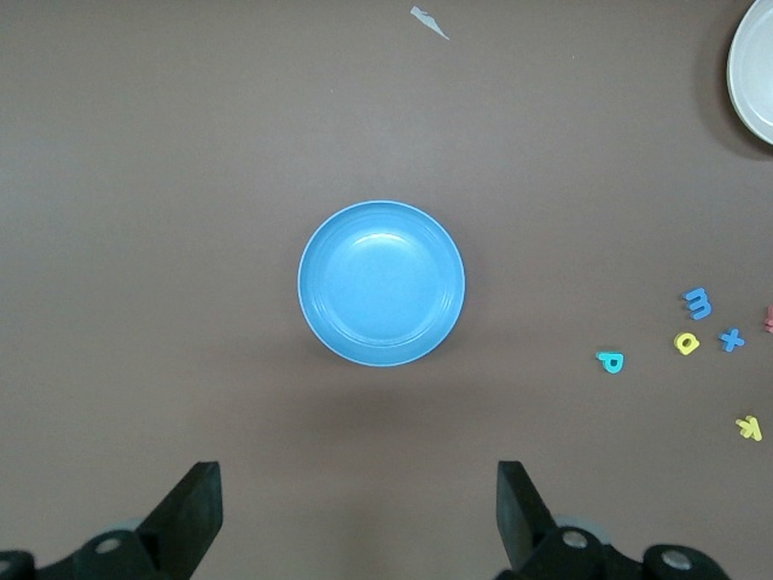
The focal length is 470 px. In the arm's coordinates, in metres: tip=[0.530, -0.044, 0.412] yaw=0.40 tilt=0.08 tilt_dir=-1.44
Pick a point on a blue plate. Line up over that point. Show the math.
Blue plate: pixel (382, 271)
Where the gripper would land: (389, 290)
Gap right in the image ≈ -0.007 m
Gap up in the image ≈ 0.024 m
Image right, in the arm's axes = (cos(yaw), sin(yaw)) = (cos(0.40), sin(0.40)) = (0.921, 0.389)
Image up, in the arm's axes = (-sin(yaw), cos(yaw)) = (-0.389, 0.921)
Move = gap right × image right + gap up × image up = -0.007 × (0.921, 0.389) + 0.024 × (-0.389, 0.921) = (-0.016, 0.019) m
New position = tip + move = (0.530, -0.044) + (-0.016, 0.019) = (0.514, -0.025) m
Distance to move = √((-0.016)² + 0.019²) = 0.025 m
Lined up before moving (within 0.02 m)? 0.025 ≥ 0.02, so no
